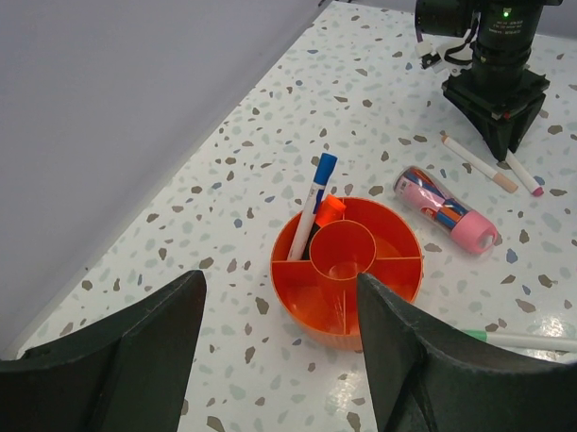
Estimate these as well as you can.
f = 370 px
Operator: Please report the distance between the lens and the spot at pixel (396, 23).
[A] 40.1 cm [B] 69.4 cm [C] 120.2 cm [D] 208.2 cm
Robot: B
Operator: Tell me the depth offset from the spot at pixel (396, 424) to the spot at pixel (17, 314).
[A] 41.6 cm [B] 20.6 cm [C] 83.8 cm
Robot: A
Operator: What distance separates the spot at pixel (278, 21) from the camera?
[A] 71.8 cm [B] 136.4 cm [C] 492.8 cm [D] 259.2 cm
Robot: A
